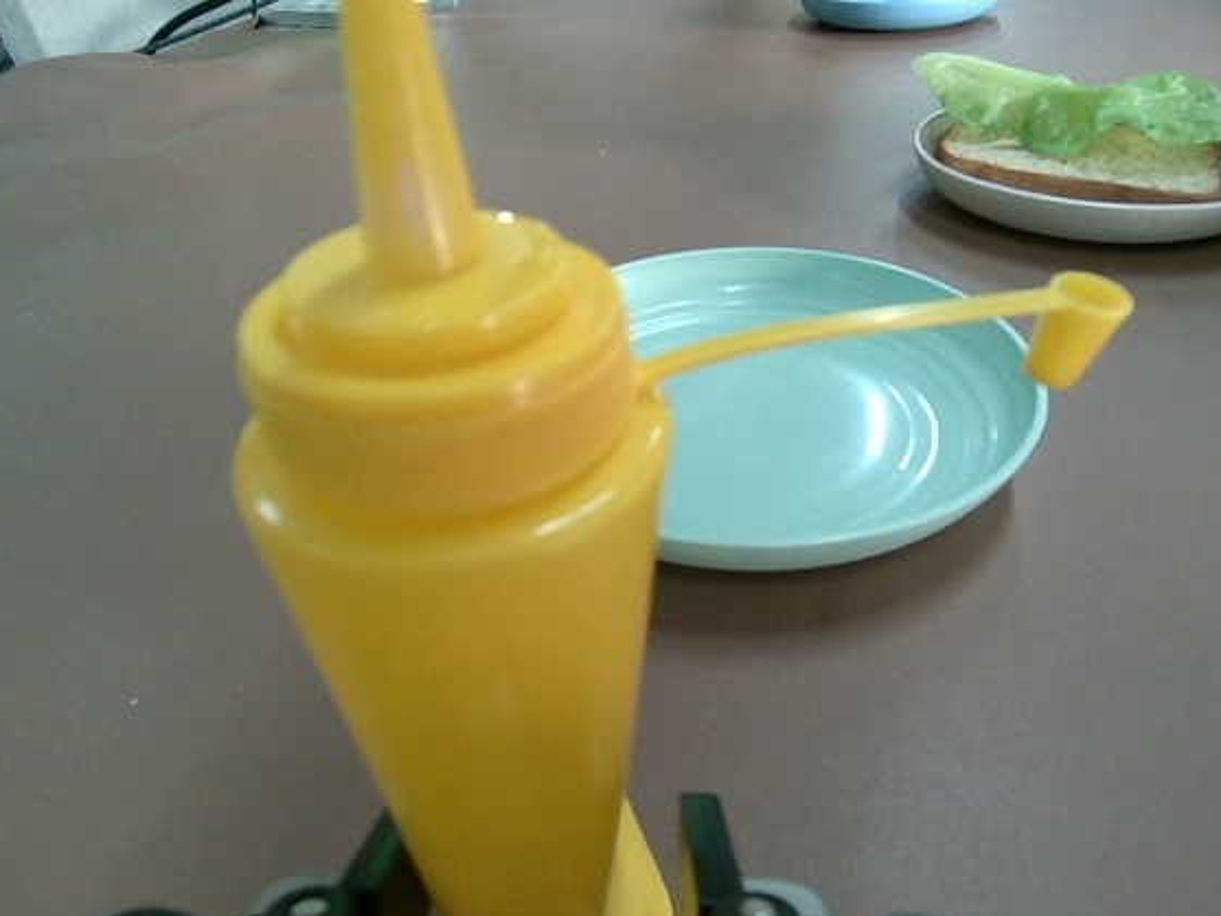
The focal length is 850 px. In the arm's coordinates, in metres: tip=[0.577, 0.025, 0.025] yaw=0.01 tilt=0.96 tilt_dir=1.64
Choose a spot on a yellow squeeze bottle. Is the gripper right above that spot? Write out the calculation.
Yellow squeeze bottle: at (452, 448)
Where the gripper would land: (561, 838)
Offset right in the picture ≈ 0.007 m, ignoring height (the point only appears left of the landing spot because of the viewpoint)
Offset up in the picture ≈ -0.027 m, ignoring height (the point only appears above the landing spot because of the viewpoint)
Picture right, in the arm's axes = (cos(yaw), sin(yaw)) = (cos(0.01), sin(0.01)) = (1.000, 0.010)
Picture up, in the arm's axes = (-sin(yaw), cos(yaw)) = (-0.010, 1.000)
Move = offset right × picture right + offset up × picture up = 0.007 × (1.000, 0.010) + (-0.027) × (-0.010, 1.000) = (0.007, -0.027) m
New position = tip + move = (0.577, 0.025) + (0.007, -0.027) = (0.584, -0.002) m
Length of the move = √(0.007² + (-0.027)²) = 0.028 m
Lined up (within 0.02 m)? 0.028 ≥ 0.02, so no
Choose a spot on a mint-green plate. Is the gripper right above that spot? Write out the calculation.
Mint-green plate: at (838, 450)
Where the gripper would land: (561, 838)
Offset right in the picture ≈ 0.088 m
Offset up in the picture ≈ 0.154 m
Picture right, in the arm's axes = (cos(yaw), sin(yaw)) = (cos(0.01), sin(0.01)) = (1.000, 0.010)
Picture up, in the arm's axes = (-sin(yaw), cos(yaw)) = (-0.010, 1.000)
Move = offset right × picture right + offset up × picture up = 0.088 × (1.000, 0.010) + 0.154 × (-0.010, 1.000) = (0.086, 0.155) m
New position = tip + move = (0.577, 0.025) + (0.086, 0.155) = (0.663, 0.180) m
Length of the move = √(0.086² + 0.155²) = 0.177 m
Lined up (within 0.02 m)? 0.177 ≥ 0.02, so no
